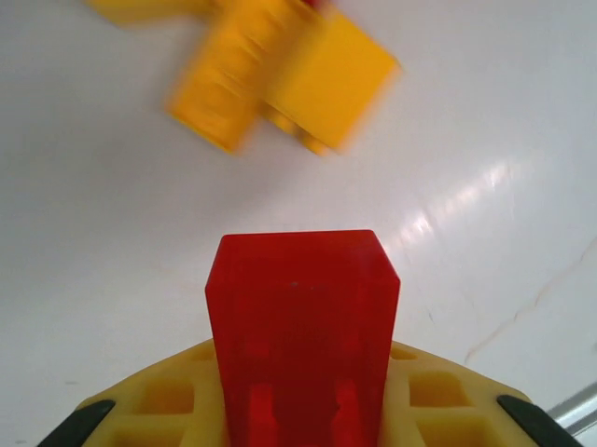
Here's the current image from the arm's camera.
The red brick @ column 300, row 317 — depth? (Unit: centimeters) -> 5.7 cm
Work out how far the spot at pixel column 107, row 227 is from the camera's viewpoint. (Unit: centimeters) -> 16.4 cm
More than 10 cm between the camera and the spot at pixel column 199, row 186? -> Yes
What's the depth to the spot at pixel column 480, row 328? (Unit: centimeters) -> 19.6 cm
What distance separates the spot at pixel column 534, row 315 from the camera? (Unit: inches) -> 7.8 in
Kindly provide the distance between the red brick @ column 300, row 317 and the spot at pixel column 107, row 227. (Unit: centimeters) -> 13.8 cm
